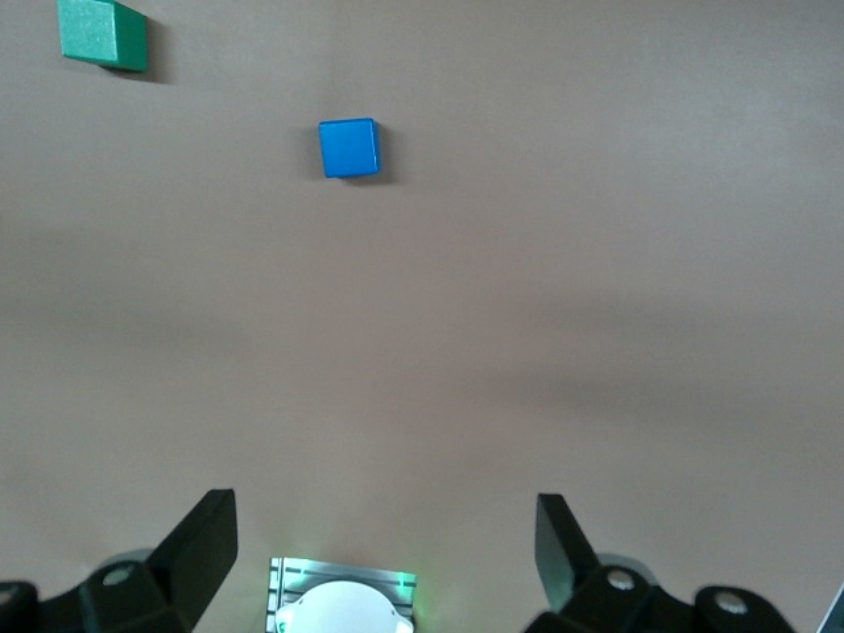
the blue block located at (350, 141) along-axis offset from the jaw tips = 32.8 centimeters
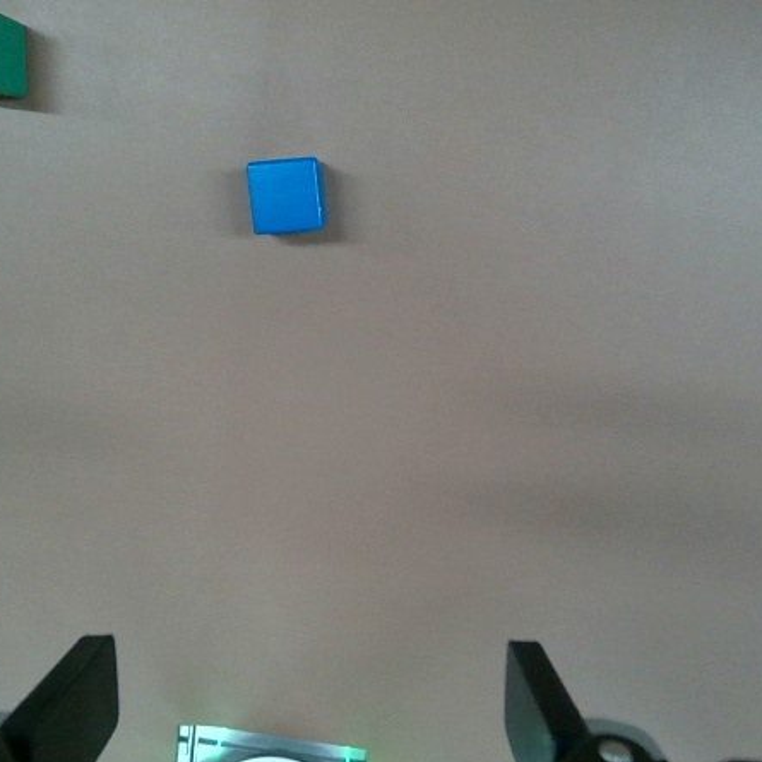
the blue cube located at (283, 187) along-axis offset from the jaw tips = 32.7 centimeters
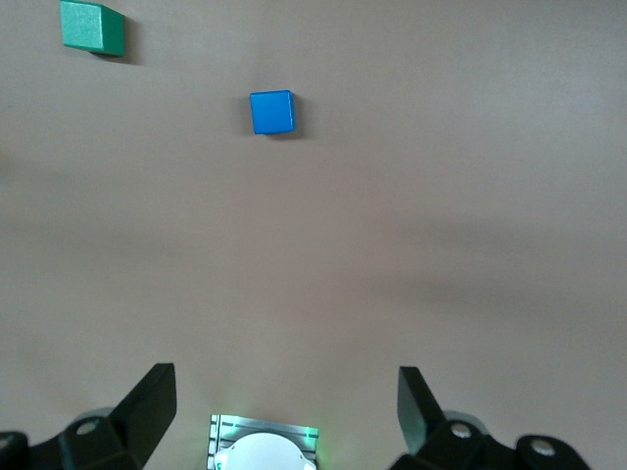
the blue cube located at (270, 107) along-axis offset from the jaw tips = 32.8 centimeters
